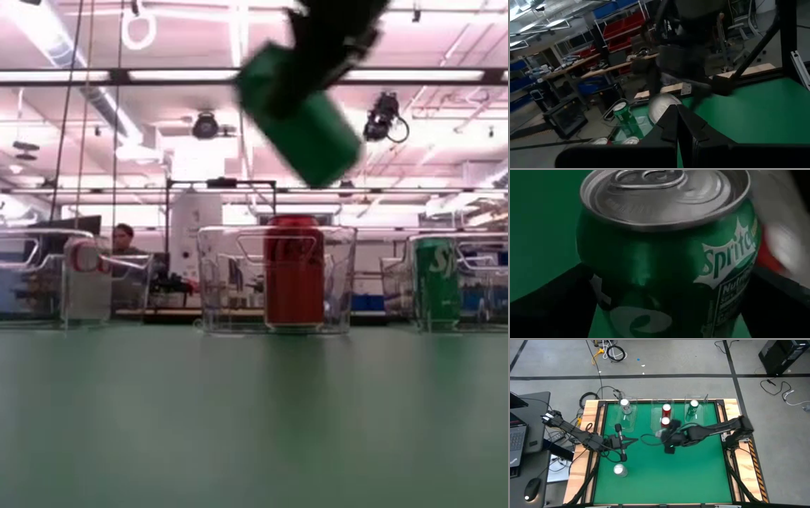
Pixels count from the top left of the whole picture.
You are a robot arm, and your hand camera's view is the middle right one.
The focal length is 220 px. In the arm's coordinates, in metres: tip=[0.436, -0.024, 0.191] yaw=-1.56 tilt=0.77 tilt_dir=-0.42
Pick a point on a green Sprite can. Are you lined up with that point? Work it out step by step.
Green Sprite can: pixel (666, 250)
Spot straight below the gripper: (662, 265)
Gap right in the image ≈ -0.019 m
Gap up in the image ≈ -0.002 m
Image right, in the arm's axes = (cos(yaw), sin(yaw)) = (cos(-1.56), sin(-1.56)) = (0.011, -1.000)
Image up, in the arm's axes = (-sin(yaw), cos(yaw)) = (1.000, 0.011)
Move = gap right × image right + gap up × image up = -0.019 × (0.011, -1.000) + (-0.002) × (1.000, 0.011) = (-0.002, 0.019) m
Goal = tip + move = (0.436, -0.024) + (-0.002, 0.019) = (0.434, -0.005) m
Distance to move = √((-0.002)² + 0.019²) = 0.019 m
Lined up (within 0.02 m)? 0.019 < 0.02, so yes
